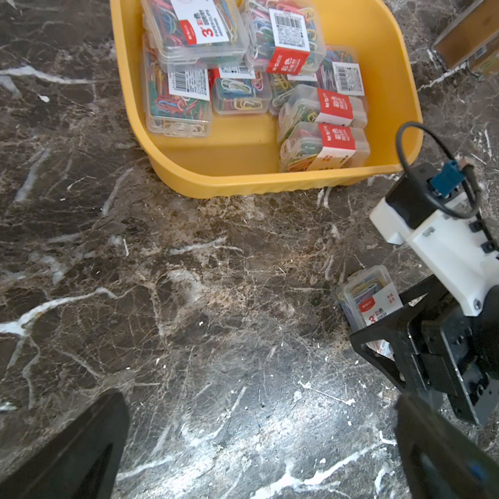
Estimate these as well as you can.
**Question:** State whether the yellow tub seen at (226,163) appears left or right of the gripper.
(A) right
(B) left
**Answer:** B

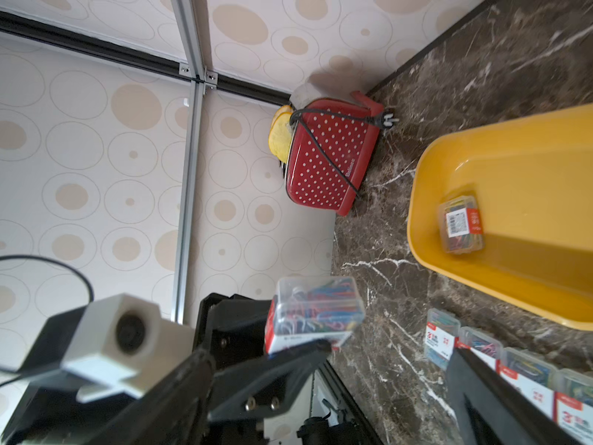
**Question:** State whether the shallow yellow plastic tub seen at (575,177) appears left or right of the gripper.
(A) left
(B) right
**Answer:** B

